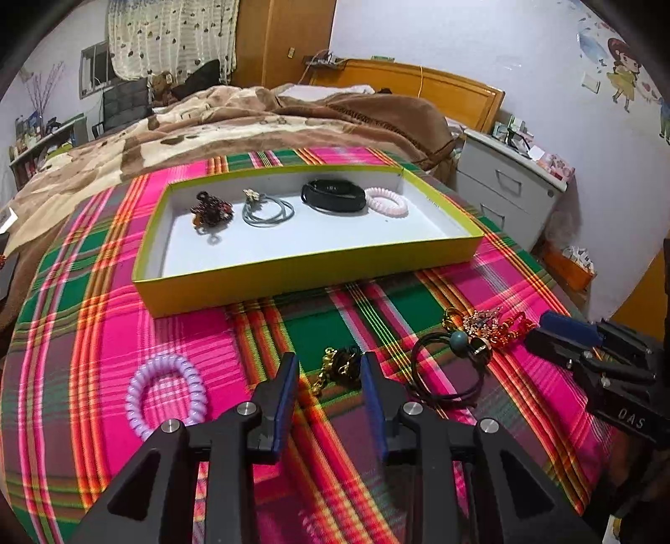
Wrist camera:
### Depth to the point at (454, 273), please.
21 centimeters

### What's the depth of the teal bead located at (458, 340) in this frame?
15 centimeters

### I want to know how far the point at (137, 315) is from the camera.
14 centimeters

